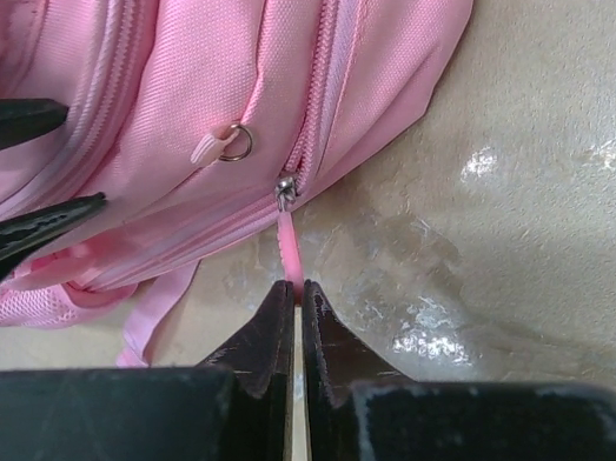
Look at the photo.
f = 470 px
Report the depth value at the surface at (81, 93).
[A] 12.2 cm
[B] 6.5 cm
[A]
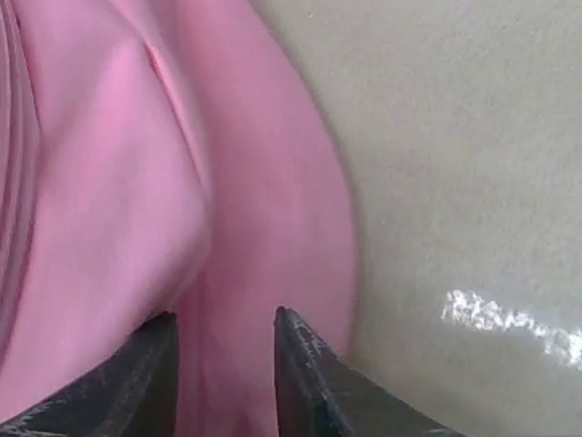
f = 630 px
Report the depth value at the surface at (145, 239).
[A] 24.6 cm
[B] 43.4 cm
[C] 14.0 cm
[C]
